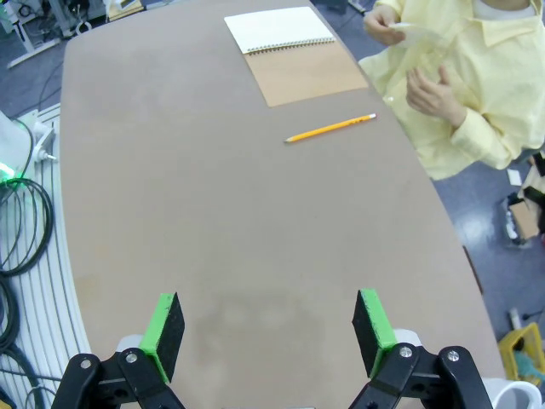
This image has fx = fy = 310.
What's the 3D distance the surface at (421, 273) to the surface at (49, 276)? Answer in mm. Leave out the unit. 683
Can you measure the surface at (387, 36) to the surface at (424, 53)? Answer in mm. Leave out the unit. 95
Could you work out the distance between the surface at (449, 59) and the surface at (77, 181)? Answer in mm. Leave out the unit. 727
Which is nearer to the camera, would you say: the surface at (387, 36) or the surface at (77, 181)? surface at (77, 181)
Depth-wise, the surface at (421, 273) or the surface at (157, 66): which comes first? surface at (421, 273)
